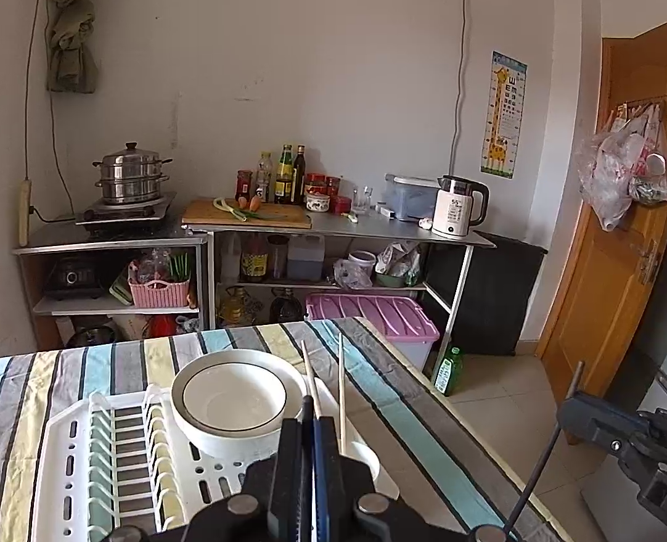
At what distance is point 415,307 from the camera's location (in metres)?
1.745

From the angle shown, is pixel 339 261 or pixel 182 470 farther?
pixel 339 261

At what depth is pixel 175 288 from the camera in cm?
122.9

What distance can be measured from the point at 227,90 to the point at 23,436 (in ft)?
4.910

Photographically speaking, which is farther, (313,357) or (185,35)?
(185,35)

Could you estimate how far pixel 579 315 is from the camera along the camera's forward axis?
1.691 metres

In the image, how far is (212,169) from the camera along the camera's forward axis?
1557 mm

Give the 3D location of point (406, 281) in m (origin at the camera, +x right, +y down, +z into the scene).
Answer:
(0.348, 0.045, 1.790)

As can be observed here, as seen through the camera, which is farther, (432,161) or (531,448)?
(432,161)

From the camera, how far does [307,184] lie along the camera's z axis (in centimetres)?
163.0

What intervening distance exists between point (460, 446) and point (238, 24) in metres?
1.694

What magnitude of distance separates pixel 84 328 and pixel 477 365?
196.4 centimetres

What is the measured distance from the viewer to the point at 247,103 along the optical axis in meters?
1.500

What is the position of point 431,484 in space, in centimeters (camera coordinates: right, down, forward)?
(12.3, 24.9, 39.0)

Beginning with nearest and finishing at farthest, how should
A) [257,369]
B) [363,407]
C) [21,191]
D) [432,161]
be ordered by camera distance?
[257,369] → [363,407] → [21,191] → [432,161]

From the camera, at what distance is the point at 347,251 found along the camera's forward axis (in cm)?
182.3

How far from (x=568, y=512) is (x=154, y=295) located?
5.795 ft

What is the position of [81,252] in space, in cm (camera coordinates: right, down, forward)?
(-94.4, -10.5, 121.2)

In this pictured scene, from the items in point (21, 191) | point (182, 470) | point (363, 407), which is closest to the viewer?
point (182, 470)

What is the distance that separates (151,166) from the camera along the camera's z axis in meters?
1.239

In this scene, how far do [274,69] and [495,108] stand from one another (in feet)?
3.673

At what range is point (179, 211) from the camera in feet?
4.859

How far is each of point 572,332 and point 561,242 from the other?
505 millimetres
